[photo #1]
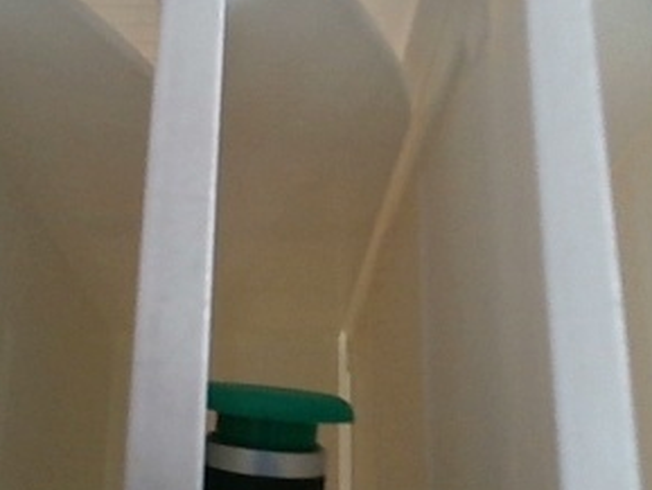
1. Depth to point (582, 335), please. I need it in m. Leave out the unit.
0.142
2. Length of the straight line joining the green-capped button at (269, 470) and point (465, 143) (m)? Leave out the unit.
0.086
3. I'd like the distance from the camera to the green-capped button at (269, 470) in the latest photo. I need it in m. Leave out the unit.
0.186
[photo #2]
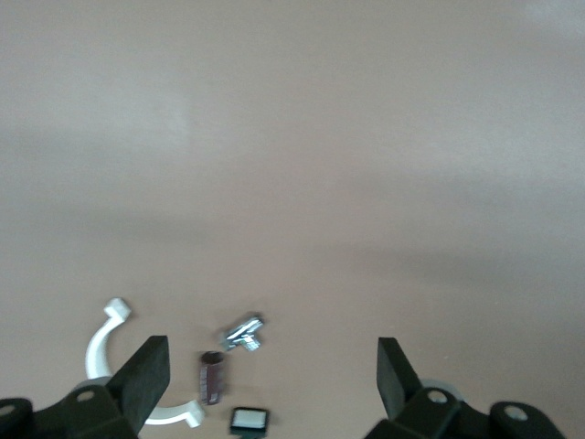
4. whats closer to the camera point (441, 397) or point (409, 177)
point (441, 397)
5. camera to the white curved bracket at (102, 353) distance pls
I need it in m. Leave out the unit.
0.469
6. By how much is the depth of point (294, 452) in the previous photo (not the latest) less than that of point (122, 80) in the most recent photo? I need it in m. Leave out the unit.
0.214
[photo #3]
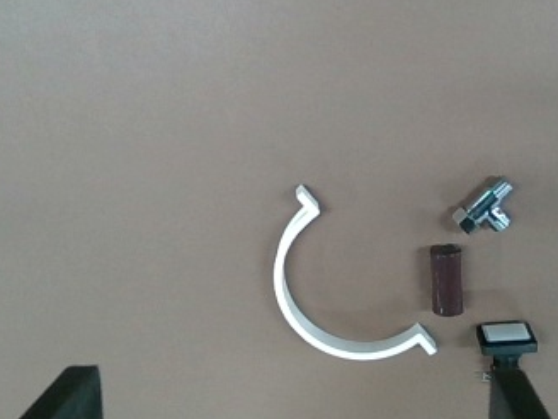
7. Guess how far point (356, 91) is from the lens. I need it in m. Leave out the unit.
0.583
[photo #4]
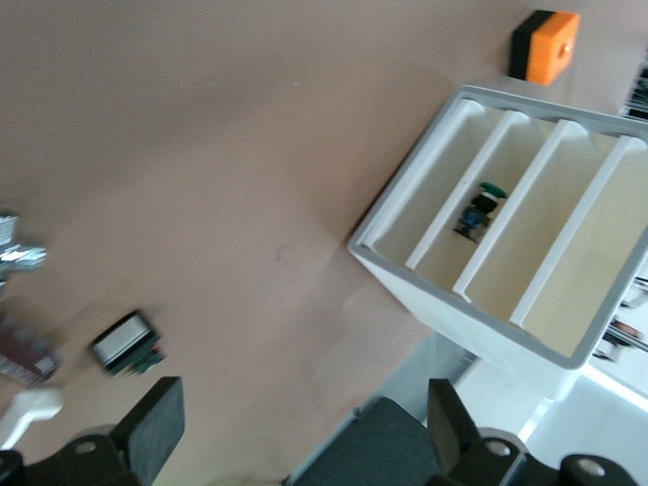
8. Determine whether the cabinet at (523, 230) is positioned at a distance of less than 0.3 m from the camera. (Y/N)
N
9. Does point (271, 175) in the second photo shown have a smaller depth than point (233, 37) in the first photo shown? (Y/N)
N
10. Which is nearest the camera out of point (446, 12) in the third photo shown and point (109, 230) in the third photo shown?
point (446, 12) in the third photo shown
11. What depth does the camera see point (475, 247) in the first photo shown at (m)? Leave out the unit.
0.193
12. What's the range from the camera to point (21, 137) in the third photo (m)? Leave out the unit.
0.626
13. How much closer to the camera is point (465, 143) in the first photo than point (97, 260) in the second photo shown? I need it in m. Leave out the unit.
0.243
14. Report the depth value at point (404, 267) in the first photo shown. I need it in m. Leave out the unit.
0.291
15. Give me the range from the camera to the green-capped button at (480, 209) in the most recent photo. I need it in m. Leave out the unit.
0.554
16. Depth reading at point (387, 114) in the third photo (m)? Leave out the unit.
0.586
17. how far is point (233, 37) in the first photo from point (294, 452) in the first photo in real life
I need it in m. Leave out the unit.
0.095
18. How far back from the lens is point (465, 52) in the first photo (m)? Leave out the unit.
0.205
